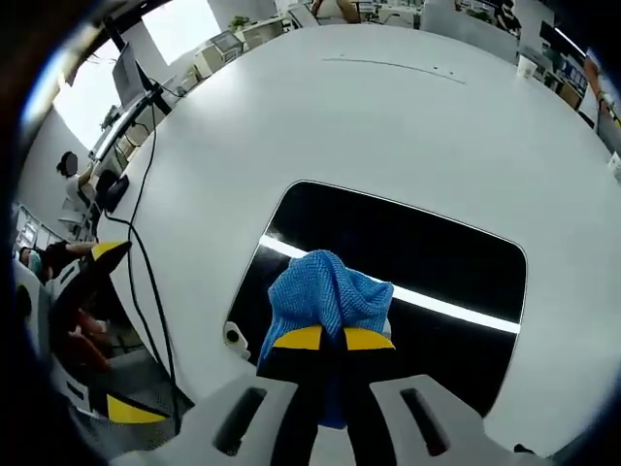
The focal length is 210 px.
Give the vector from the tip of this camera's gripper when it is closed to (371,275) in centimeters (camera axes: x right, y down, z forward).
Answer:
(2.4, -2.8, 1.1)

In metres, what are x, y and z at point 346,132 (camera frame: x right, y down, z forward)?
(0.028, -0.113, 0.202)

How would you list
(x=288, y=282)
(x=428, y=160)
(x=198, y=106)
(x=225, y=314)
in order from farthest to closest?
1. (x=198, y=106)
2. (x=428, y=160)
3. (x=225, y=314)
4. (x=288, y=282)

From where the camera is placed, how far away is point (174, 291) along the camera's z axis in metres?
0.17

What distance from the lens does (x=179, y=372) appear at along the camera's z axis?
13.4 centimetres

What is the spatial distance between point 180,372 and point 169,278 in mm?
103

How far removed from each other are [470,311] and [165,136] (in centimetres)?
60.9

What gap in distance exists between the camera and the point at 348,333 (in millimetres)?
94

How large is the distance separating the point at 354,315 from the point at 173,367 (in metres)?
0.20

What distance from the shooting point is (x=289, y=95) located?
0.852ft

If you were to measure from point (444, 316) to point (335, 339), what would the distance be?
82 mm

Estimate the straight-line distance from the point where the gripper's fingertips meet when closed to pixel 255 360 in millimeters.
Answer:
74

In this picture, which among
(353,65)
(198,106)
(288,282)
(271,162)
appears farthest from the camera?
(198,106)

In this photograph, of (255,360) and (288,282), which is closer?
(288,282)

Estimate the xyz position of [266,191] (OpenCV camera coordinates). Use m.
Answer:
(-0.053, -0.043, 0.189)

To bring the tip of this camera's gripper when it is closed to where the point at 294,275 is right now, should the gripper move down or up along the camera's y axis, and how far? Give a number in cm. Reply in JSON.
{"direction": "up", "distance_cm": 3.4}

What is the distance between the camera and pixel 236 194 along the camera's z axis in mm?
196

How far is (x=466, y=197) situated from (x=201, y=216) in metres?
0.27

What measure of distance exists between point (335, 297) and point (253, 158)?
184 mm

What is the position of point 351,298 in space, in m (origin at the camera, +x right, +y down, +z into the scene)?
(0.015, 0.032, 0.099)

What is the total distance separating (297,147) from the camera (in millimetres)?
206

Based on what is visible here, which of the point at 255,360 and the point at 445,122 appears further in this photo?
the point at 445,122

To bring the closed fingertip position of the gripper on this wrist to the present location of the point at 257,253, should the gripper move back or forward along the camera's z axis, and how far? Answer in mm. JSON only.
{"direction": "forward", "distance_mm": 35}

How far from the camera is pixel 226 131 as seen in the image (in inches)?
9.94

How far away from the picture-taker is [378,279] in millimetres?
137

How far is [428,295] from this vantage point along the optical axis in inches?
4.91

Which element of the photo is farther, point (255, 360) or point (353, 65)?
point (353, 65)
